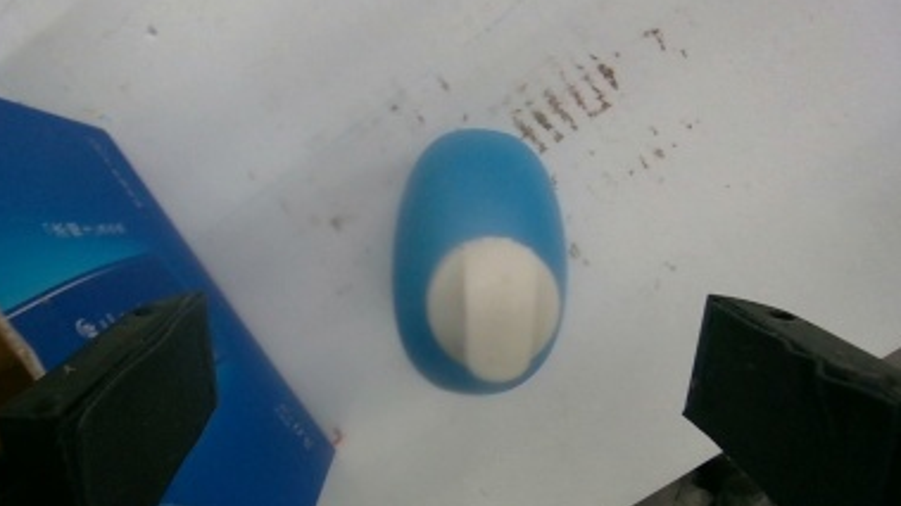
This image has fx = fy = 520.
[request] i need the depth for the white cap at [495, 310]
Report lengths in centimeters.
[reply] 12.1
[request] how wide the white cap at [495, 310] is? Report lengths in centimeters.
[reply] 3.2
